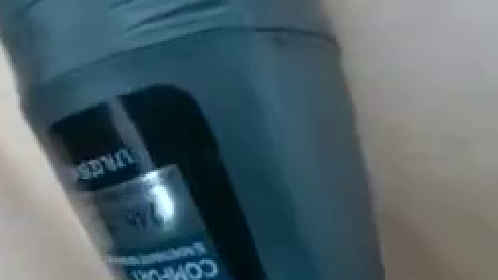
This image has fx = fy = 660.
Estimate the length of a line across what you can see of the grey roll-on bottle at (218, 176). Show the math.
True size ≈ 3.7 cm
Endpoints: (84, 218), (355, 135)
Size in the image = √((355 - 84)² + (218 - 135)²) = 283 px
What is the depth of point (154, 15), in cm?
7.1
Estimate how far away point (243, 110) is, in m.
0.073
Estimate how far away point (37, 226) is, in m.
0.127
